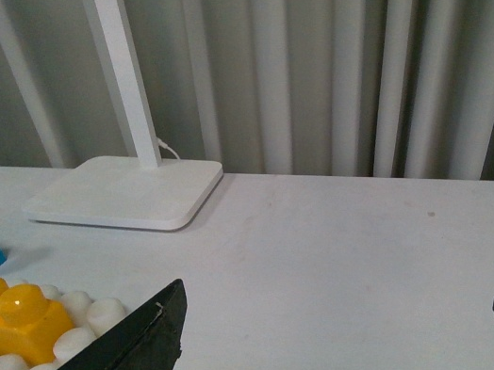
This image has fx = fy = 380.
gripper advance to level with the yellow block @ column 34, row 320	110 millimeters
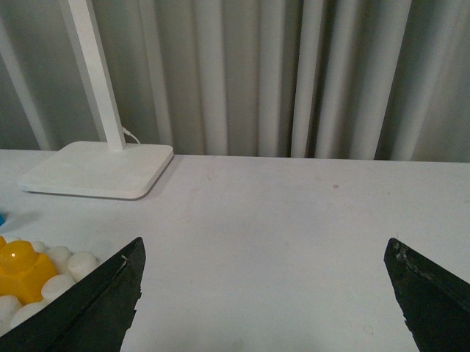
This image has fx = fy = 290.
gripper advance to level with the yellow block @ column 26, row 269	110 millimeters
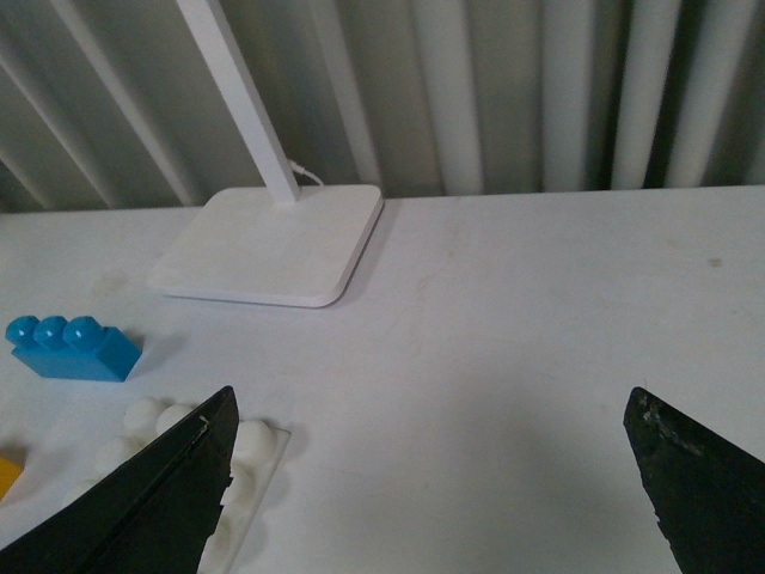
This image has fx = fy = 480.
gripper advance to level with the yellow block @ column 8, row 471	170 millimeters
